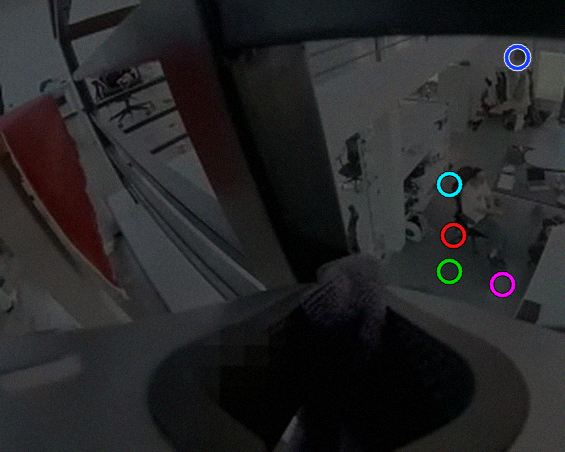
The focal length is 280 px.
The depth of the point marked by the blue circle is 407 centimeters.
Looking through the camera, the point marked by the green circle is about 344 centimeters away.
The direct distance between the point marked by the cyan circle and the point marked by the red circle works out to 119 centimeters.
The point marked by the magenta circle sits 301 centimeters from the camera.
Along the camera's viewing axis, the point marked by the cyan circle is 444 centimeters out.
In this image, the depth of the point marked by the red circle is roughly 376 centimeters.
